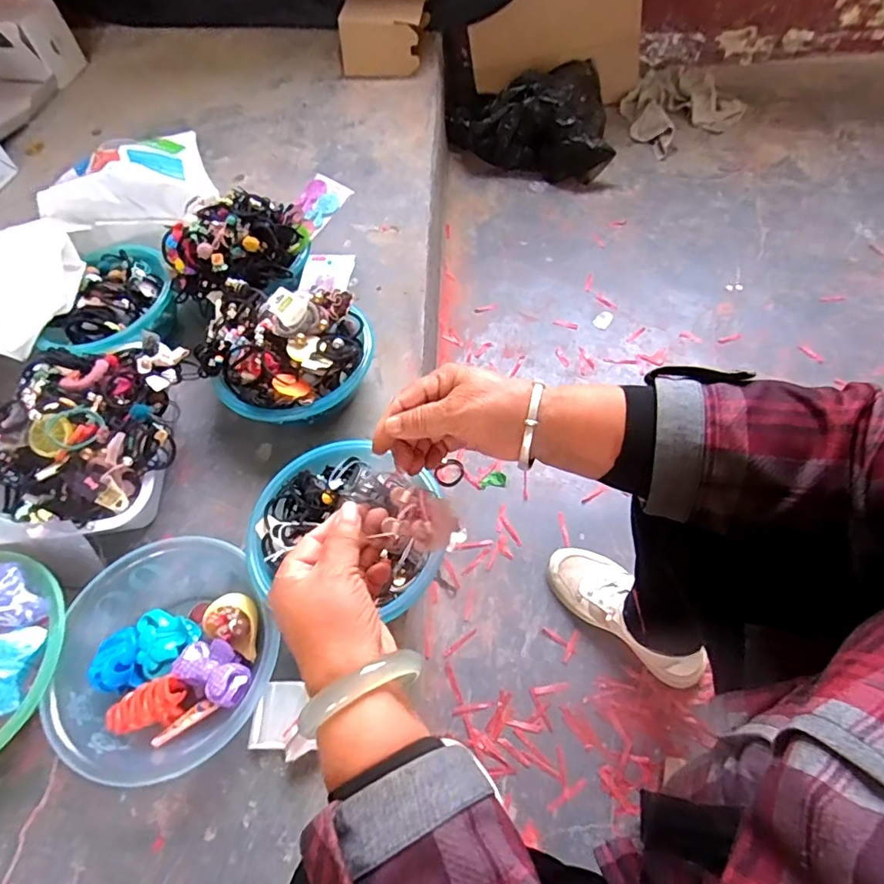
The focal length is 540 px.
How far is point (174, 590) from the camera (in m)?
0.56
